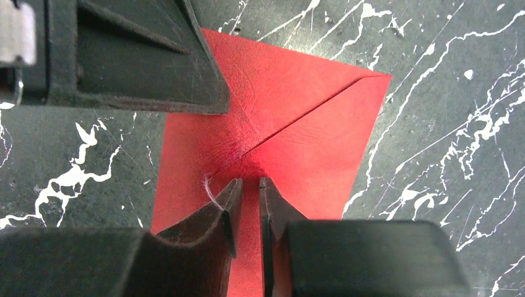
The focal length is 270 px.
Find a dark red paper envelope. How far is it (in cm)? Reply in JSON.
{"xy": [290, 135], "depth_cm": 14.5}
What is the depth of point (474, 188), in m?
0.164
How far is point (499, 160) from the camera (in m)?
0.159
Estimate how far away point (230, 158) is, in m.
0.147
